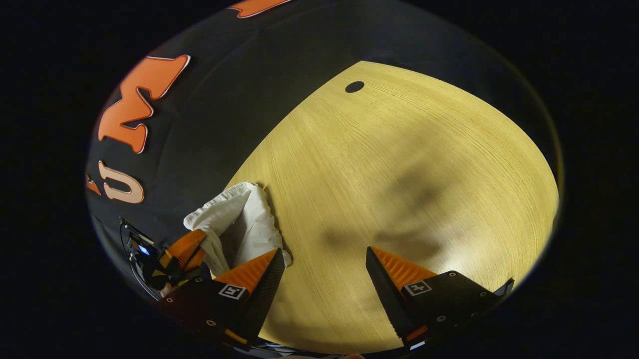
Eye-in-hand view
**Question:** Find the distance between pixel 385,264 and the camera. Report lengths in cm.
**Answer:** approx. 10.8 cm

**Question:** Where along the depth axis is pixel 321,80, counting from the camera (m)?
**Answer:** approx. 0.474 m

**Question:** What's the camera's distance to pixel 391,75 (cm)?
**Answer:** approx. 31.8 cm

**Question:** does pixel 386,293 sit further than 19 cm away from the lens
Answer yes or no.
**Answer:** no

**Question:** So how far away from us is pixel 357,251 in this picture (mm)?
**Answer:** approx. 230 mm

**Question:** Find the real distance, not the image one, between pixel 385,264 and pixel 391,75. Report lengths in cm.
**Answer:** approx. 49.2 cm

